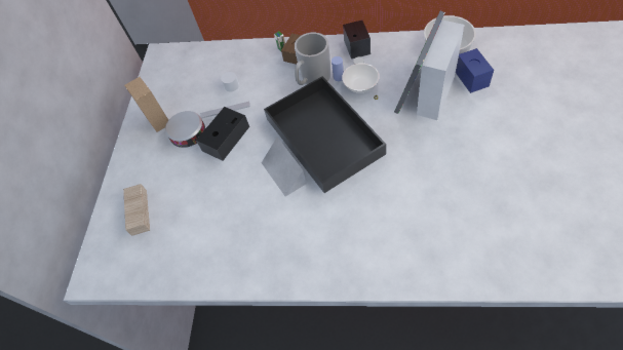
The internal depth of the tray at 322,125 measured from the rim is 3.6 cm.
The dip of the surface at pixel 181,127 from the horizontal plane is 0°.
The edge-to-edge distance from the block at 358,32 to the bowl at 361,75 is 4.6 cm.
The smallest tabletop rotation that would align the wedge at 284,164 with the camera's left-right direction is 58°.
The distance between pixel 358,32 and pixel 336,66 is 11.9 cm.
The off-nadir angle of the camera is 32°.
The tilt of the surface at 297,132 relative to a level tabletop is 0°.
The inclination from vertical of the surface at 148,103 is 0°.
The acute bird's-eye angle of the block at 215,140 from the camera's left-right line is 59°.
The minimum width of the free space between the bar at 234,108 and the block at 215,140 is 1.9 cm.
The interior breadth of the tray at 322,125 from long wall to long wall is 15.2 cm.
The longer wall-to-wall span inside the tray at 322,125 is 23.4 cm.
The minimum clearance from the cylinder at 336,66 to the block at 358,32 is 5.3 cm.
